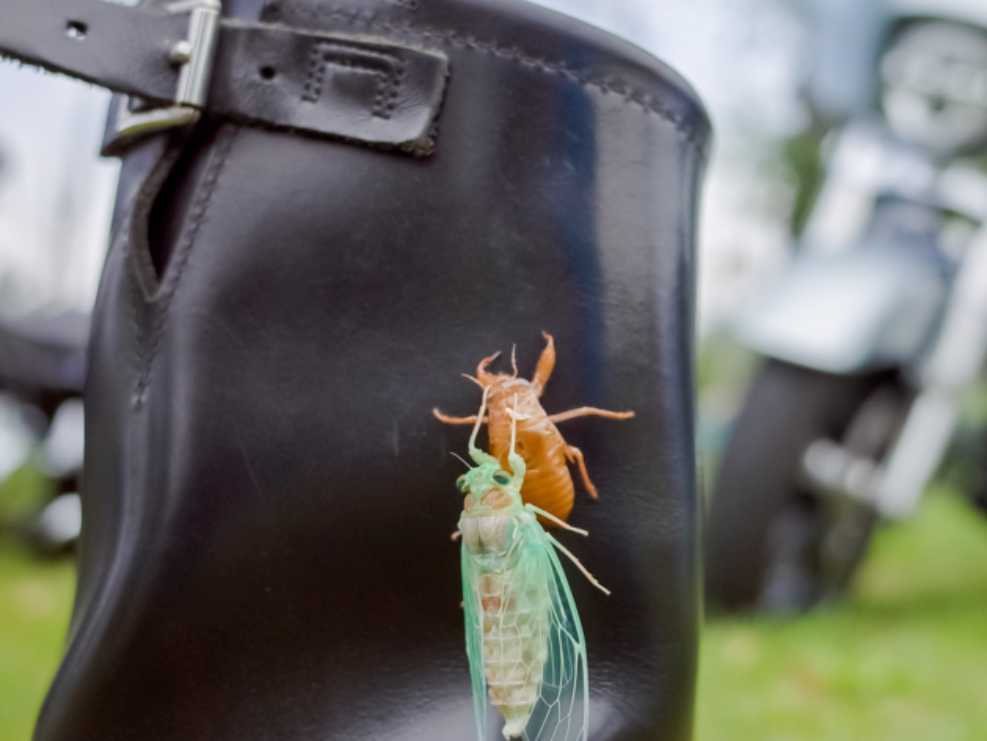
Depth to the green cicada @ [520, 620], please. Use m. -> Approximately 0.231 m
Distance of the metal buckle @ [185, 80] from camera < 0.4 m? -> Yep
